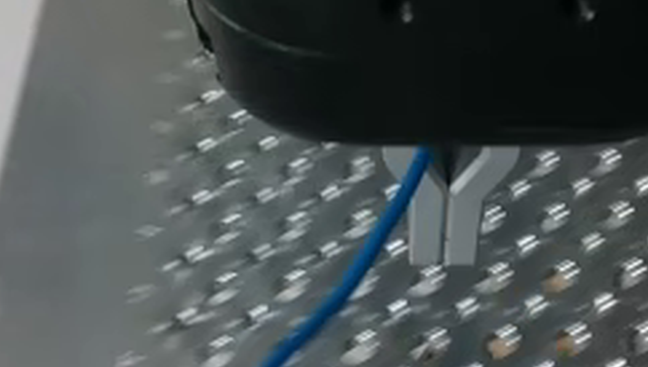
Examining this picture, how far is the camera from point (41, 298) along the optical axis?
24.2 centimetres

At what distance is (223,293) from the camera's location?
0.240 meters

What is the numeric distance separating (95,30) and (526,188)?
0.530ft

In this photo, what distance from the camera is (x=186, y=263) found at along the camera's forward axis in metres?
0.246

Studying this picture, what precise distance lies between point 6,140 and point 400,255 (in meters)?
0.136

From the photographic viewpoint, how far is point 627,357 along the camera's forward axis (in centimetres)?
22.3

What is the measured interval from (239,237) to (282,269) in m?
0.018

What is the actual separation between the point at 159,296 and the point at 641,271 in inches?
5.62

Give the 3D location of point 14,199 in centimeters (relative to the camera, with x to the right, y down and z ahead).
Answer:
(-9.6, 0.5, 26.1)

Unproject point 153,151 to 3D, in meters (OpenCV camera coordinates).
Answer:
(-0.055, -0.010, 0.269)

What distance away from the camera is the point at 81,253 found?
0.819ft

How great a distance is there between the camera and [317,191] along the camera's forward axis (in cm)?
25.7

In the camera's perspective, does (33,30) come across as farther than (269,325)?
Yes

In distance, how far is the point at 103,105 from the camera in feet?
0.918

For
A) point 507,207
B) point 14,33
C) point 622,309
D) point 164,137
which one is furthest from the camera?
point 14,33

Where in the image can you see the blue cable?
[325, 306]

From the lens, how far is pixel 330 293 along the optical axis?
0.778 feet

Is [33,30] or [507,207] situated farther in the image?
[33,30]
